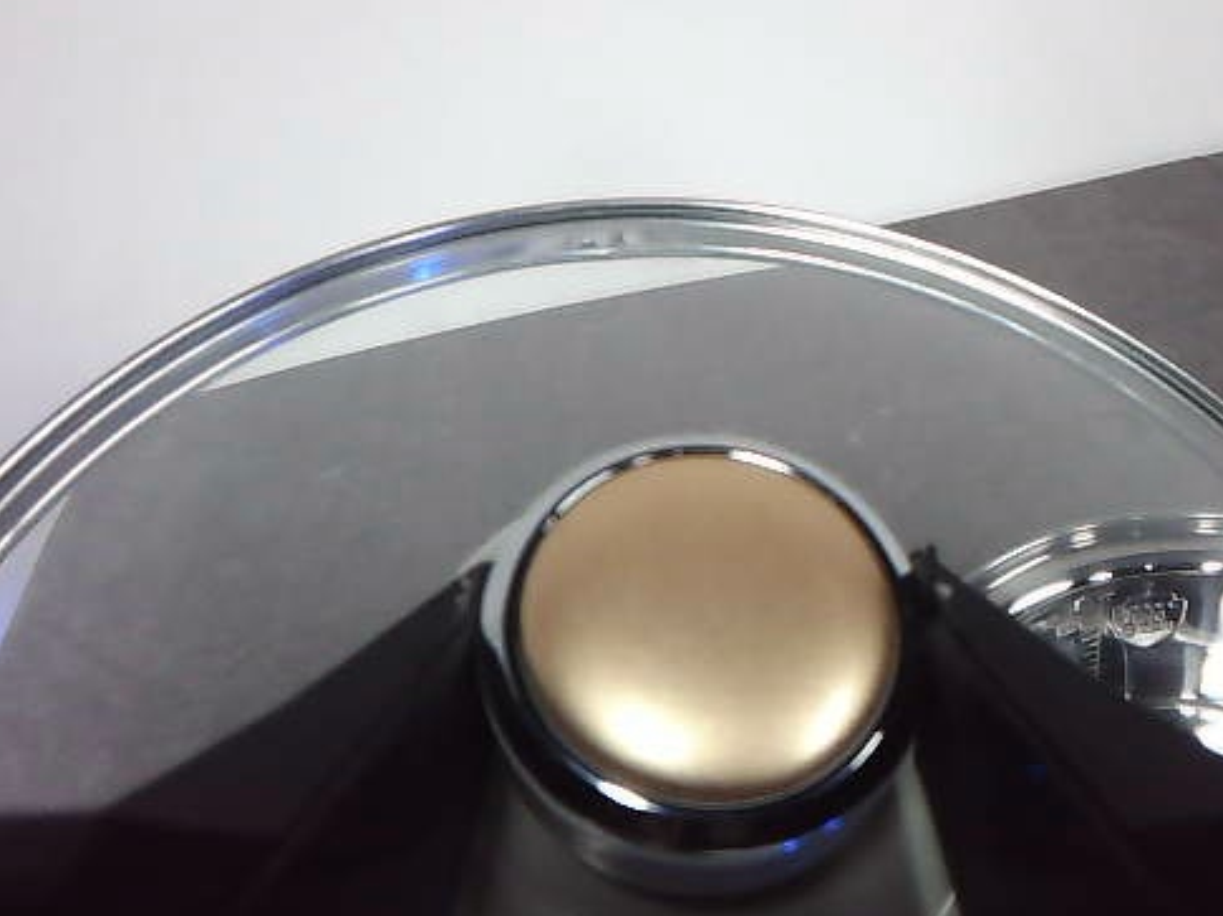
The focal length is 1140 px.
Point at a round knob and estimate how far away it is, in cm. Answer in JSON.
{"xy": [709, 637], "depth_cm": 10.3}
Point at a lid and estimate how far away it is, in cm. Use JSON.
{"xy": [669, 447], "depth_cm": 11.7}
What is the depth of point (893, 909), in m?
0.115
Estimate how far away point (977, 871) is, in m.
0.101
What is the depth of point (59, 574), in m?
0.707
